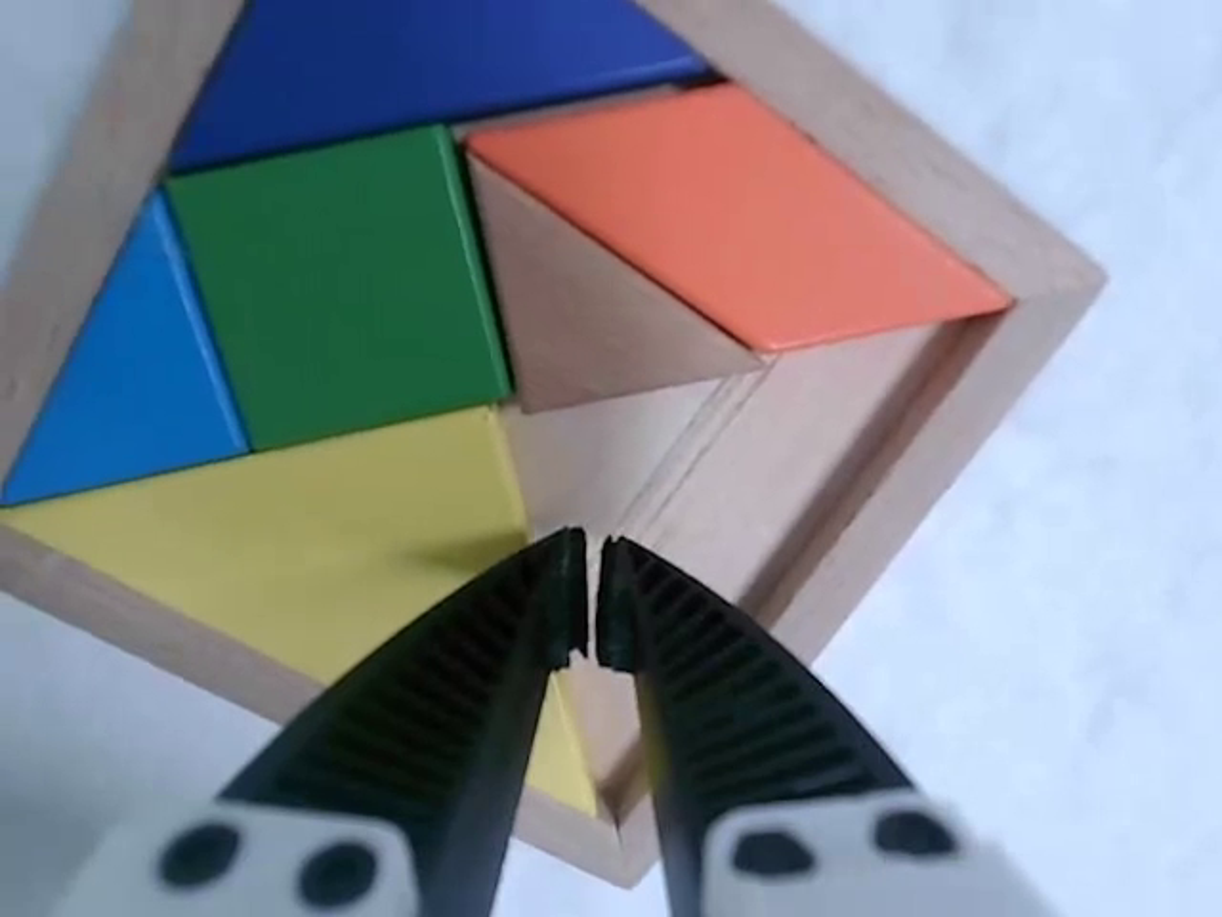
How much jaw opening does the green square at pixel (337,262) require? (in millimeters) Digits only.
36

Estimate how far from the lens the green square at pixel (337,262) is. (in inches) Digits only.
4.4

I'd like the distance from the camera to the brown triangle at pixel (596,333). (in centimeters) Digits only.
11.8

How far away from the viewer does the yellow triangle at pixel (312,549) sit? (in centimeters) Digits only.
12.5

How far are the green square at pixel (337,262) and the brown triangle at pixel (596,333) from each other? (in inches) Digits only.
1.4

